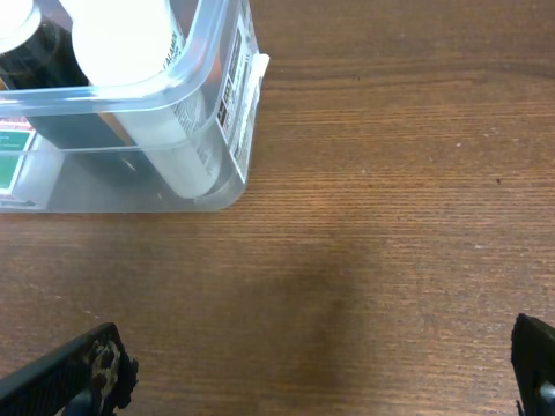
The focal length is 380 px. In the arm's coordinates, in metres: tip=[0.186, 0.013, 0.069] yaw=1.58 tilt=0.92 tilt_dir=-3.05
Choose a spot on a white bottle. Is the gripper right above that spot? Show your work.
White bottle: pixel (126, 34)
Where the gripper would land: (320, 369)
Gap right in the image ≈ -0.059 m
Gap up in the image ≈ 0.099 m
Image right, in the arm's axes = (cos(yaw), sin(yaw)) = (cos(1.58), sin(1.58)) = (-0.009, 1.000)
Image up, in the arm's axes = (-sin(yaw), cos(yaw)) = (-1.000, -0.009)
Move = gap right × image right + gap up × image up = -0.059 × (-0.009, 1.000) + 0.099 × (-1.000, -0.009) = (-0.098, -0.060) m
Goal = tip + move = (0.186, 0.013) + (-0.098, -0.060) = (0.088, -0.047) m
Distance to move = √((-0.098)² + (-0.060)²) = 0.115 m
Lined up (within 0.02 m)? 0.115 ≥ 0.02, so no
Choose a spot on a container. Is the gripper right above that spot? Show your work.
Container: pixel (206, 81)
Where the gripper would land: (320, 369)
Gap right in the image ≈ -0.032 m
Gap up in the image ≈ 0.084 m
Image right, in the arm's axes = (cos(yaw), sin(yaw)) = (cos(1.58), sin(1.58)) = (-0.009, 1.000)
Image up, in the arm's axes = (-sin(yaw), cos(yaw)) = (-1.000, -0.009)
Move = gap right × image right + gap up × image up = -0.032 × (-0.009, 1.000) + 0.084 × (-1.000, -0.009) = (-0.084, -0.033) m
Goal = tip + move = (0.186, 0.013) + (-0.084, -0.033) = (0.102, -0.020) m
Distance to move = √((-0.084)² + (-0.033)²) = 0.090 m
Lined up (within 0.02 m)? 0.090 ≥ 0.02, so no
